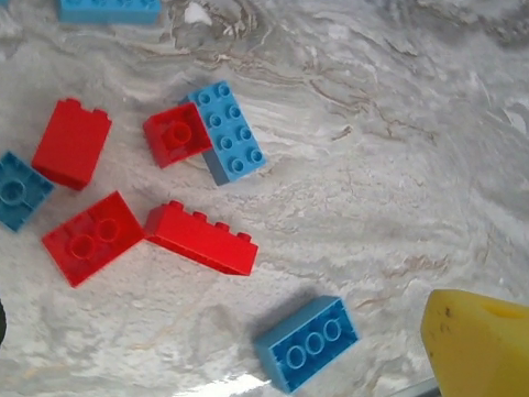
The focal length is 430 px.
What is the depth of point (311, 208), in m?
0.32
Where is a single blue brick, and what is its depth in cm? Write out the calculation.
Location: (307, 342)
Edge pixels: (266, 371), (348, 313)
Size in the image = sqrt((348 - 266)^2 + (371 - 313)^2) = 100 px
True size: about 6.7 cm
Depth = focal length * true size / size in the image = 430 * 6.7 / 100 = 28.8 cm
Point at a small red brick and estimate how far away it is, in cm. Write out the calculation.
Location: (174, 135)
Edge pixels: (149, 145), (203, 124)
Size in the image = sqrt((203 - 149)^2 + (145 - 124)^2) = 58 px
True size: about 3.7 cm
Depth = focal length * true size / size in the image = 430 * 3.7 / 58 = 27.4 cm
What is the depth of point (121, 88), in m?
0.28
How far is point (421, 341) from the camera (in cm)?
33.4
